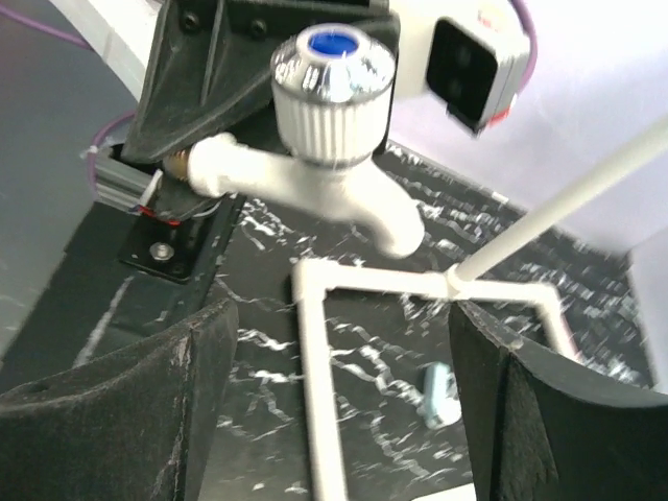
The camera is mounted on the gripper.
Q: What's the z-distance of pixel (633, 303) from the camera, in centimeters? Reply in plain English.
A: Measured from the camera, pixel (633, 303) is 77.5 cm away.
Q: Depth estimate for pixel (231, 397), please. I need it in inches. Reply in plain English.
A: Pixel (231, 397) lies at roughly 16.7 in from the camera.
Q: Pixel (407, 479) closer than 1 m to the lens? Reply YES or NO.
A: YES.
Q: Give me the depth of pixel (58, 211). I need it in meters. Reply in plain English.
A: The z-distance from the camera to pixel (58, 211) is 0.450 m.
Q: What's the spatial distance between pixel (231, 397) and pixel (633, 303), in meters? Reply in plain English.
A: In the real scene, pixel (231, 397) and pixel (633, 303) are separated by 0.727 m, point to point.
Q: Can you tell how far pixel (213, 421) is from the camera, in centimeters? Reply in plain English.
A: The distance from the camera to pixel (213, 421) is 12.5 cm.
